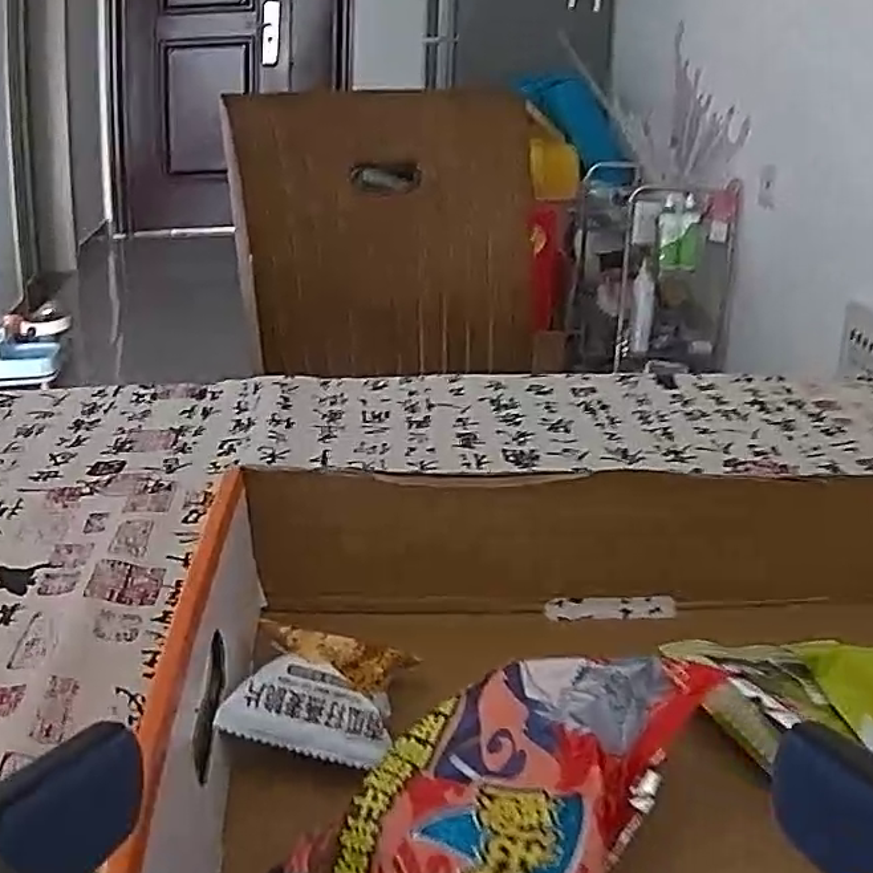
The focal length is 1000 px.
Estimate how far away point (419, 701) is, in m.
0.374
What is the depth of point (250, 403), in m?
0.647
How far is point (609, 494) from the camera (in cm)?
40.9
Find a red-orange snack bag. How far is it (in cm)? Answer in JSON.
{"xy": [508, 804], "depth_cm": 28.6}
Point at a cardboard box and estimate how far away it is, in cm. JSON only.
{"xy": [384, 211], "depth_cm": 116.9}
